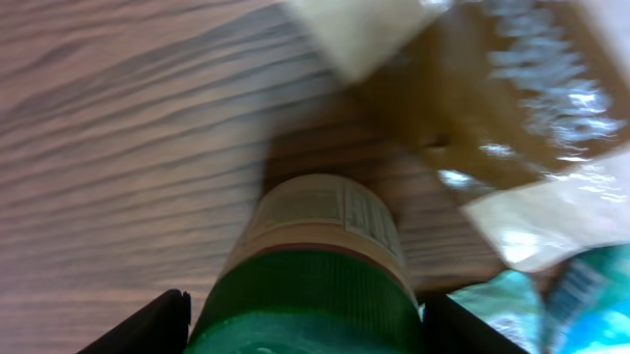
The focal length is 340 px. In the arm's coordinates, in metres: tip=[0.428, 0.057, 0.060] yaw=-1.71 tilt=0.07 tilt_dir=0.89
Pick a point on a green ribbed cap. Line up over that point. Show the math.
Green ribbed cap: at (309, 315)
Going straight down, the gripper lands at: (323, 207)
Error right in the image ≈ 0.000 m
Error up in the image ≈ 0.018 m, ignoring height (the point only appears below the landing spot because of the viewpoint)
Image right, in the arm's axes = (cos(yaw), sin(yaw)) = (cos(-1.71), sin(-1.71)) = (-0.139, -0.990)
Image up, in the arm's axes = (-sin(yaw), cos(yaw)) = (0.990, -0.139)
Move = error right × image right + error up × image up = 0.000 × (-0.139, -0.990) + 0.018 × (0.990, -0.139) = (0.018, -0.003) m
Target = tip + move = (0.428, 0.057) + (0.018, -0.003) = (0.446, 0.054) m
Length of the move = √(0.018² + (-0.003)²) = 0.018 m
Lined up already (within 0.02 m)? 0.018 < 0.02, so yes
